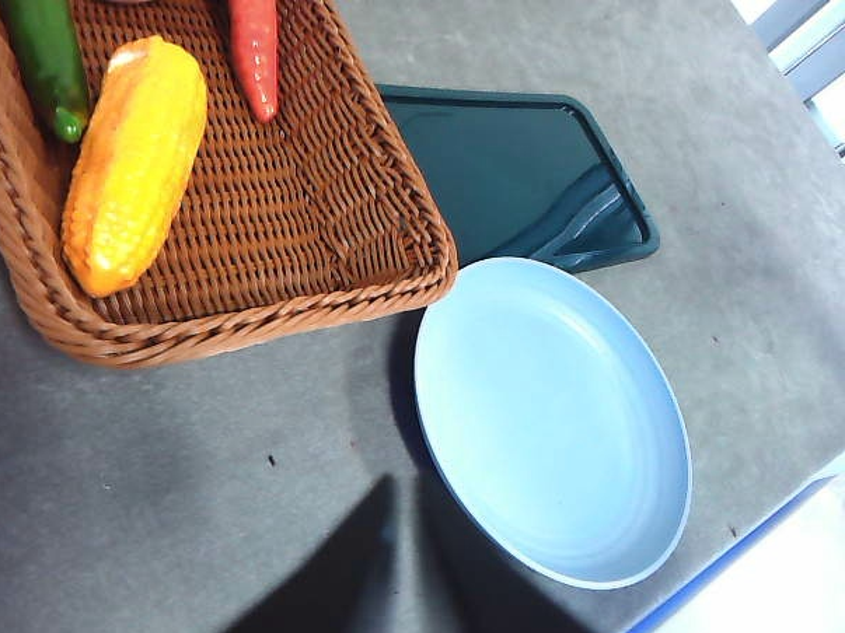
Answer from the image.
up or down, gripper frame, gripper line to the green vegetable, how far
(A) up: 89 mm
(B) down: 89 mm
(A)

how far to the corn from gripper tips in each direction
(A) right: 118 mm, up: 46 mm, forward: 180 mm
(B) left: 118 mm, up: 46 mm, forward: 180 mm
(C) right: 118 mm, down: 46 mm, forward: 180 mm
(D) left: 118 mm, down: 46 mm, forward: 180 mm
(B)

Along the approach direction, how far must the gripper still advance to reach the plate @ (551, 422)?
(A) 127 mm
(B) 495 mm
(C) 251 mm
(C)

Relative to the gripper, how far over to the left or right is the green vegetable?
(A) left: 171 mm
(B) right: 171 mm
(A)

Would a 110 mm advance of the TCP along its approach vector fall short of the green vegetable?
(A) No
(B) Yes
(B)

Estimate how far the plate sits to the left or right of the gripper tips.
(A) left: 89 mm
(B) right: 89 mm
(B)

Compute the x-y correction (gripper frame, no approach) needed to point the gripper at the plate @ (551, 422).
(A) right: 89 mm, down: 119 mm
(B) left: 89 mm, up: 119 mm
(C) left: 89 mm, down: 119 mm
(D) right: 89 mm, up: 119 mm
(A)

